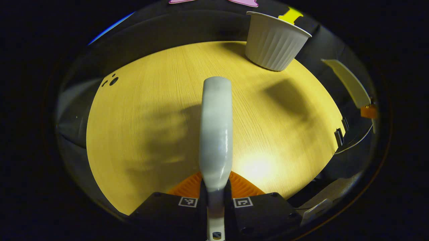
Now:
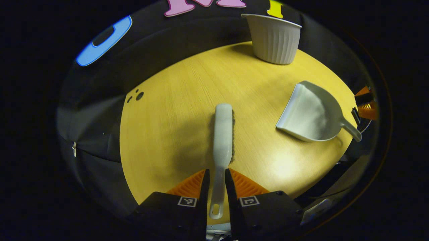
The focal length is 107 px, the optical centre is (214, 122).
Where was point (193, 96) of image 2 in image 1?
[165, 91]
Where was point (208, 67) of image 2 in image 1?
[190, 60]
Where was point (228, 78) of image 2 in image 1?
[208, 75]
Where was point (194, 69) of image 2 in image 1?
[174, 60]
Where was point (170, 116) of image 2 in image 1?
[136, 112]
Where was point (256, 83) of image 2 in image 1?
[238, 87]
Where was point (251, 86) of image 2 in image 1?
[232, 88]
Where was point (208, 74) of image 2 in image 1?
[188, 68]
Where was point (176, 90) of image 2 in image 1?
[149, 81]
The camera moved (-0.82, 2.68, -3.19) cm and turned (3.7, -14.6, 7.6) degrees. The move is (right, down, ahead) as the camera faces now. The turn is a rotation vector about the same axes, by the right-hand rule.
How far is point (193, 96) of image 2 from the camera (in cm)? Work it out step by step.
Match in image 1: (165, 91)
Lens distortion: too large to triangulate
Estimated depth: about 29.9 cm
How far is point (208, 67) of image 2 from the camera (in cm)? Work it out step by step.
Match in image 1: (190, 60)
Lens distortion: too large to triangulate
Estimated depth: about 35.2 cm
